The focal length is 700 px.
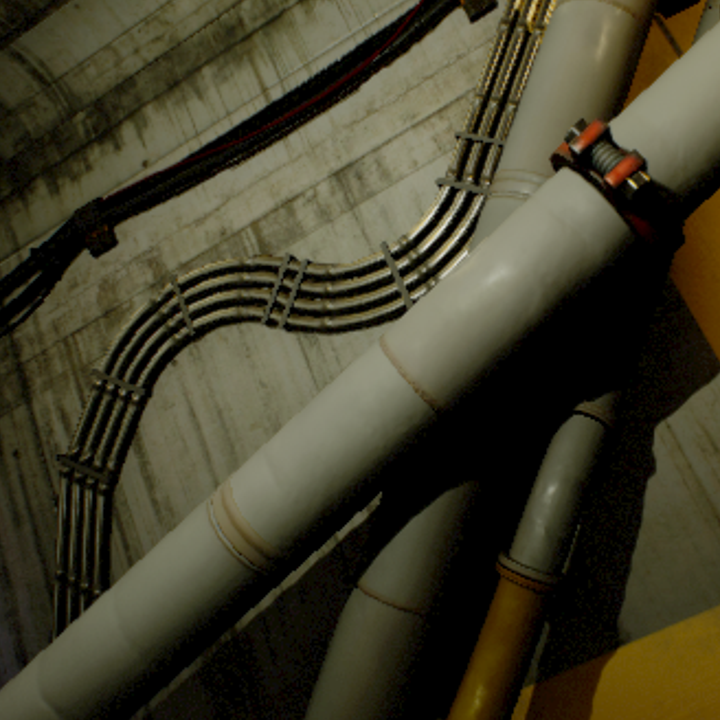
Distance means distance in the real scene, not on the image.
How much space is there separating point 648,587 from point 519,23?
3292mm

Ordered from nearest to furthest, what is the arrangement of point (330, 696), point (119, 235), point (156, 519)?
point (330, 696)
point (156, 519)
point (119, 235)

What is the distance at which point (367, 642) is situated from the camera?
3.18 metres

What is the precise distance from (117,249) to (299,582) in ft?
8.71

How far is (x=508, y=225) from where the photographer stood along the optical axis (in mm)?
2808

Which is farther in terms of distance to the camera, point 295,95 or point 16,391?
point 16,391

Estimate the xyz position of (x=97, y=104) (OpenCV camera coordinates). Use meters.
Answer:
(-1.88, -1.87, 5.51)

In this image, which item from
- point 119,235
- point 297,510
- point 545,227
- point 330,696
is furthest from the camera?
point 119,235

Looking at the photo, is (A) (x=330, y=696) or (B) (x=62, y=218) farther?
(B) (x=62, y=218)

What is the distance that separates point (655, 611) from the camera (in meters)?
3.35

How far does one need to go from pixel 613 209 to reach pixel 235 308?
8.74 ft

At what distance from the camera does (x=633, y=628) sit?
133 inches

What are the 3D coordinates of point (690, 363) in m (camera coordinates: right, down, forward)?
(1.74, 0.02, 3.48)

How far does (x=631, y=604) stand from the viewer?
3.40 meters

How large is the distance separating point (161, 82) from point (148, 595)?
3.73 meters

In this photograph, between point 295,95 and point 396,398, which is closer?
point 396,398

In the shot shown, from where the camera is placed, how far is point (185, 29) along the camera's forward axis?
5.27m

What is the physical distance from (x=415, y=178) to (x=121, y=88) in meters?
2.49

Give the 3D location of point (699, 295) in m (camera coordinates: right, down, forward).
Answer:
(1.80, -0.34, 3.51)

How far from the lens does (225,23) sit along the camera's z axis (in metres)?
5.15

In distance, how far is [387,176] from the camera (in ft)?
14.5

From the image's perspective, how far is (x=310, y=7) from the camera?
4.88 metres

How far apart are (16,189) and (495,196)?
156 inches
